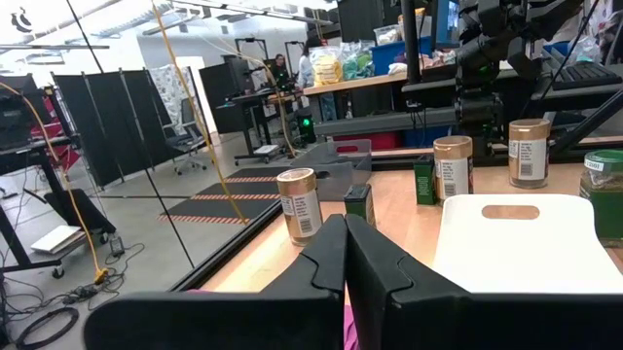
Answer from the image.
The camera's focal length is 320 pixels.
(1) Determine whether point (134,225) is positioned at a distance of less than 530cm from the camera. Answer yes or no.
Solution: Yes
